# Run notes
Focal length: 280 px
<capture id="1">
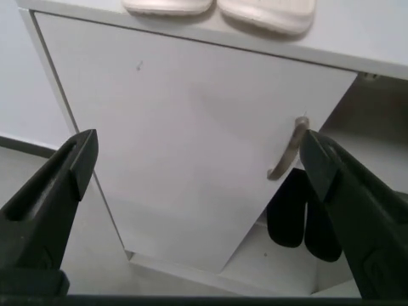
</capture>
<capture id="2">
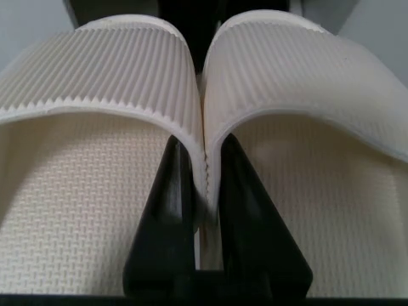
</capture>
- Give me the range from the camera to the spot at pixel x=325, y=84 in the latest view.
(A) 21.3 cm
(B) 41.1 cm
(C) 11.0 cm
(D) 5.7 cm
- (C)
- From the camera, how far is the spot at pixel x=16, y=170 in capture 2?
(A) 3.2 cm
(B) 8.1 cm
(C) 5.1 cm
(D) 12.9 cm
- (D)
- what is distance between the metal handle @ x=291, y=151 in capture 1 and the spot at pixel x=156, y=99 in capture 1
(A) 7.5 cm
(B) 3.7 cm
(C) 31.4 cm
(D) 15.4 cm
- (D)
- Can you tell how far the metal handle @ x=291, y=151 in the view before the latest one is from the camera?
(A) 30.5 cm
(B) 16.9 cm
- (A)
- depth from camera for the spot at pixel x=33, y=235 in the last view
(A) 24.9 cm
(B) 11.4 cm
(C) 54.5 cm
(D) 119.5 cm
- (B)
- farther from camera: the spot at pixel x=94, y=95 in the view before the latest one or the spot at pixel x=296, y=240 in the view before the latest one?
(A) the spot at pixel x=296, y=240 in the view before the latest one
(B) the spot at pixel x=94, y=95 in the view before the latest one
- (A)
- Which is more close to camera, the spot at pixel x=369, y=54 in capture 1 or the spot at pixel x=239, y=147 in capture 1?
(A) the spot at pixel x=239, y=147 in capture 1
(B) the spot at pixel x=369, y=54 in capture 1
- (B)
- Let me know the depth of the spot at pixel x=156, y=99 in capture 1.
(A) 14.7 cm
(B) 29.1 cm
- (B)
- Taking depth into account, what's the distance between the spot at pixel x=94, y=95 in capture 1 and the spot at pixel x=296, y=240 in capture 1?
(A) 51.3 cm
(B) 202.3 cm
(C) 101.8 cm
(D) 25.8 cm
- (A)
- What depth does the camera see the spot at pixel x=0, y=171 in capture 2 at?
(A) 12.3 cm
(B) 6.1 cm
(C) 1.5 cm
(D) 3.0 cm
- (A)
